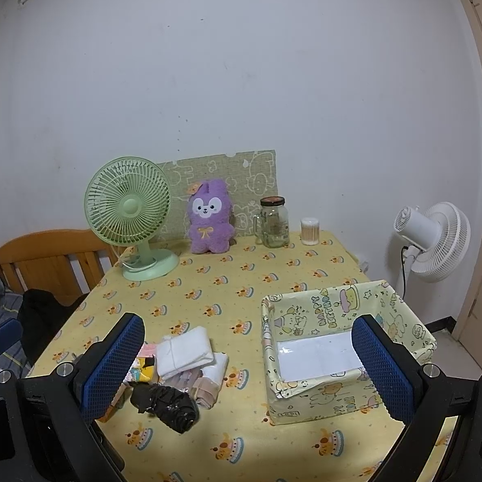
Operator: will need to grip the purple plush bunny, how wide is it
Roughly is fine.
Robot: ~12 cm.
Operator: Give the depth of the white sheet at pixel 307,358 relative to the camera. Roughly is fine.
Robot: ~34 cm.
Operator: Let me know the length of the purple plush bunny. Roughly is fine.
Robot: ~22 cm.
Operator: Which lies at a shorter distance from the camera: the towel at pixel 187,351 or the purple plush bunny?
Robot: The towel.
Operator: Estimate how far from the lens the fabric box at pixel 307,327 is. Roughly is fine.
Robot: ~36 cm.
